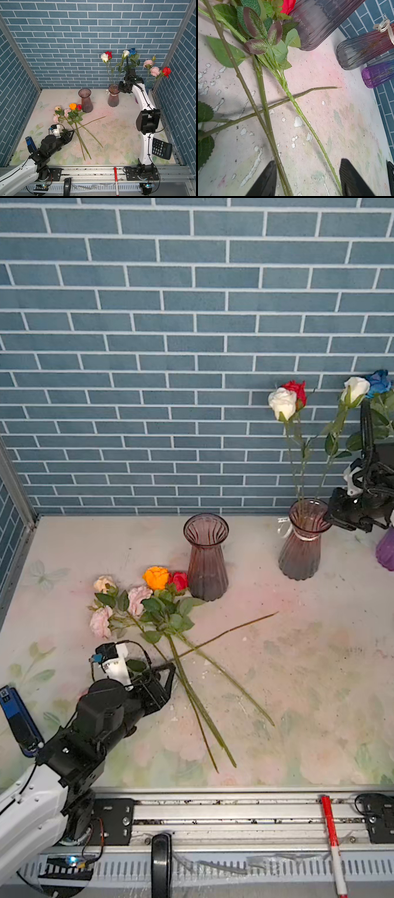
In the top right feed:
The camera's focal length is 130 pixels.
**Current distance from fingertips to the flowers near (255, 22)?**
163 millimetres

